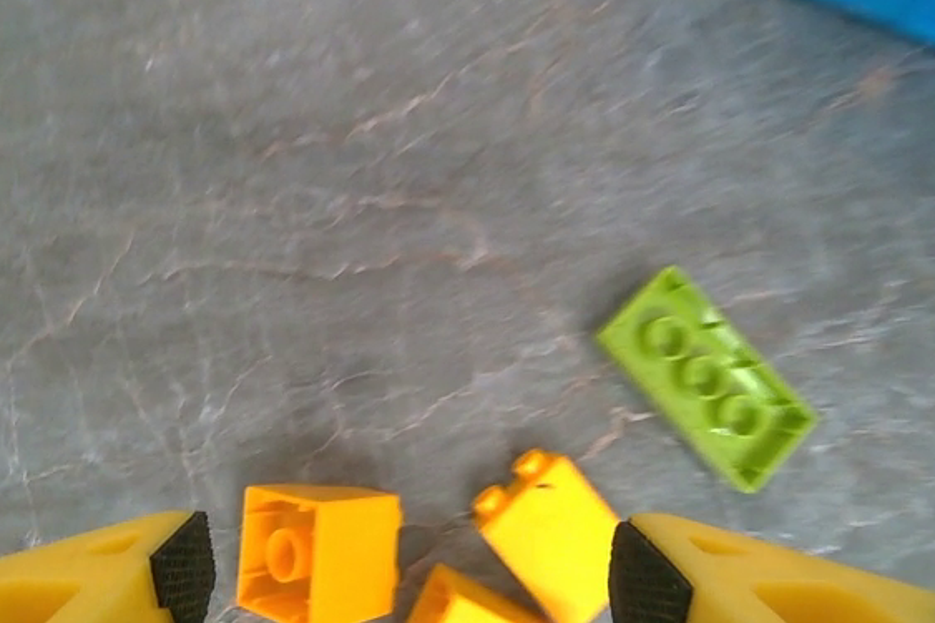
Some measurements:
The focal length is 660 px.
**Question:** For someone opposite the camera, to bring the orange lego seen at column 318, row 565 closer to the green brick seen at column 741, row 417, should I say move it to your right or left?
**Answer:** Left.

**Question:** Would turning the camera right reduce the error in centring the green brick seen at column 741, row 417?
**Answer:** Yes.

